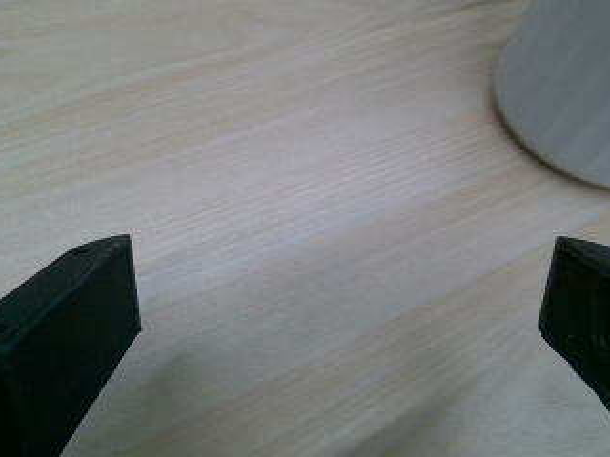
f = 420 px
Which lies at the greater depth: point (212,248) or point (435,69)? point (435,69)
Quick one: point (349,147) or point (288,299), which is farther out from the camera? point (349,147)
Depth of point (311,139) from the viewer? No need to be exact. 151mm
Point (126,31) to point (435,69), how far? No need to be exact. 131mm
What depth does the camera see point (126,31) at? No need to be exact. 173mm
